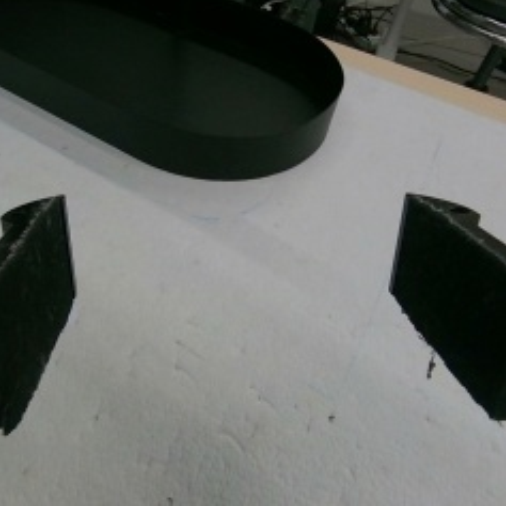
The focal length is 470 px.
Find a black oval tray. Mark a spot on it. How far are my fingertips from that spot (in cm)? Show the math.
Where the fingertips would meet: pixel (232, 276), depth ≈ 11.2 cm
Black oval tray: pixel (197, 84), depth ≈ 31.7 cm
Forward = object depth − fingertip depth = 31.7 − 11.2 = 20.5 cm
Right of the fingertips ≈ -0.8 cm
Down from the fingertips ≈ -11.9 cm
Total distance = √(forward² + right² + down²) = √(20.5² + (-0.8)² + (-11.9)²) = 23.7 cm
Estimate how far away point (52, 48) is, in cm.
33.5
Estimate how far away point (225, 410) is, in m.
0.17
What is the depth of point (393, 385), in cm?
18.2
